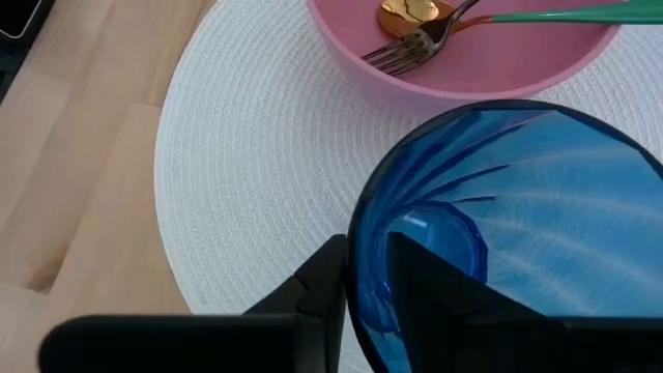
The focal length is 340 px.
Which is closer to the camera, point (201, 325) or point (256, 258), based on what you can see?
point (201, 325)

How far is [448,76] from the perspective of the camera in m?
0.21

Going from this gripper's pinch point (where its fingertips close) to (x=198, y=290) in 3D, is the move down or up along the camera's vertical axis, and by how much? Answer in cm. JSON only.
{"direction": "down", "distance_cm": 4.0}

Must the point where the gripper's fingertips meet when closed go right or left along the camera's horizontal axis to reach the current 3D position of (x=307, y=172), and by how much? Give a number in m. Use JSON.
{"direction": "left", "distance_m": 0.026}

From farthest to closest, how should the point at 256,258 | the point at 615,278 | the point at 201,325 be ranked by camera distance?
the point at 256,258 → the point at 615,278 → the point at 201,325

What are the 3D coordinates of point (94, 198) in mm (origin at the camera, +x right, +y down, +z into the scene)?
(-152, 6, 212)

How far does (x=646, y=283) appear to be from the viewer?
4.20 inches

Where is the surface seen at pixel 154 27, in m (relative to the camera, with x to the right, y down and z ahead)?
(-0.128, -0.116, 0.240)

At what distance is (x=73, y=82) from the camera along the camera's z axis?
0.763ft

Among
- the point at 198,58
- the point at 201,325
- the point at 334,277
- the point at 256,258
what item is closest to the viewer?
the point at 201,325

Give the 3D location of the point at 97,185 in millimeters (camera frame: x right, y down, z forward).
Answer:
(-151, -2, 214)

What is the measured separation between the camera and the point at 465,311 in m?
0.06

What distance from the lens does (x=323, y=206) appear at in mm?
201

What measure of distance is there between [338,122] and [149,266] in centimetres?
14.4

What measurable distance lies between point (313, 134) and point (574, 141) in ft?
0.45

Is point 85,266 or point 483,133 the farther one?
point 85,266

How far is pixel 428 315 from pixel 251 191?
15.3cm

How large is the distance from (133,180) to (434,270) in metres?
0.21

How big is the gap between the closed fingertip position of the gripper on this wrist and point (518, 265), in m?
0.07

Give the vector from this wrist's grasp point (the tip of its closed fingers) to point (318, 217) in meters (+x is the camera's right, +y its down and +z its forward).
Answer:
(-0.019, -0.002, 0.090)

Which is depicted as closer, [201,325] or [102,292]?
[201,325]

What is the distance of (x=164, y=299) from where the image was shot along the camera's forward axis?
0.20m

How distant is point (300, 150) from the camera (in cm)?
20.9

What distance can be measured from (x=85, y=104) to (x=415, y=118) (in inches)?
8.78

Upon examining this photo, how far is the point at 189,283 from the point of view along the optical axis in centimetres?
19.3

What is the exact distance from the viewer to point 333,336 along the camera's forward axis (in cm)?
6.6

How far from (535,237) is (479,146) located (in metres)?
0.04
